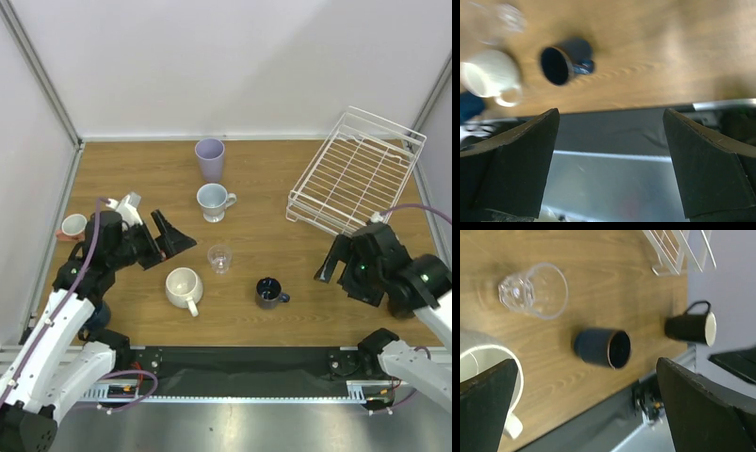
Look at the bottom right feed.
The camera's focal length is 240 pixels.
Before I do anything, I need to know how wide the black mug at (689, 327) is. In millimeters, please.

108 millimeters.

